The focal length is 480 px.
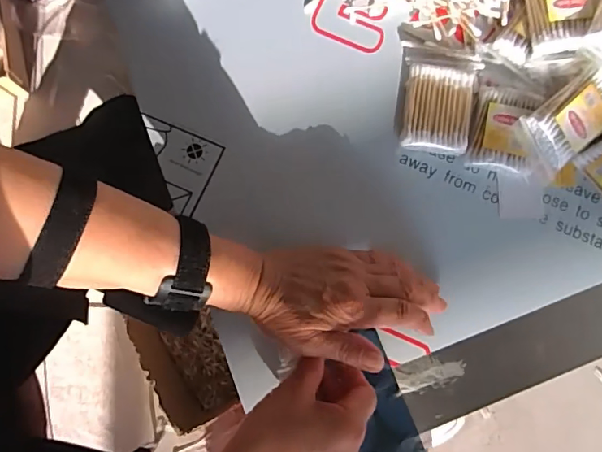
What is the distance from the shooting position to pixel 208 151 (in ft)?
1.42

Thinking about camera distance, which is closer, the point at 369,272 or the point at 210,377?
the point at 369,272

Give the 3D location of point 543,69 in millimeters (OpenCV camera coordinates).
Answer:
(213, -137, 417)

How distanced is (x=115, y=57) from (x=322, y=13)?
61.5 centimetres

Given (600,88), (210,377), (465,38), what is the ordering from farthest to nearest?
1. (210,377)
2. (465,38)
3. (600,88)

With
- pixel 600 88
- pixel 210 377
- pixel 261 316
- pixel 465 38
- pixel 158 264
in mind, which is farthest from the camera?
pixel 210 377

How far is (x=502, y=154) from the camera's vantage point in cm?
40.9

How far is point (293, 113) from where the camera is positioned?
17.08 inches

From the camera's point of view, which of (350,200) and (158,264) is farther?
(350,200)

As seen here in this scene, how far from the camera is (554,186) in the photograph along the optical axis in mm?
420

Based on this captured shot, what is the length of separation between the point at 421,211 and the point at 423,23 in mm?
176

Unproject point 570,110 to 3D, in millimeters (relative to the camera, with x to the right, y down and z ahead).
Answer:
(224, -96, 395)

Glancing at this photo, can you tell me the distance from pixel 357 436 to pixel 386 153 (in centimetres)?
23.6

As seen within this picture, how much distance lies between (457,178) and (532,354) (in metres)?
0.16

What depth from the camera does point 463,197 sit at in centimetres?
42.5

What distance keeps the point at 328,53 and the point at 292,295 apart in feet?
0.77

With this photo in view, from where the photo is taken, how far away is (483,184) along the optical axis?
423 mm

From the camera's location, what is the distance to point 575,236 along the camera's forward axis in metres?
0.42

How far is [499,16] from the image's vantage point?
43.4cm

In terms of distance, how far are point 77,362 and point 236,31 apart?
26.04 inches

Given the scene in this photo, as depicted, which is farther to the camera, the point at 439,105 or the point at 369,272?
the point at 439,105

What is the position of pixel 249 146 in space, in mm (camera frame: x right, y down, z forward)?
(-47, -71, 432)

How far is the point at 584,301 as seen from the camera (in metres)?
0.41
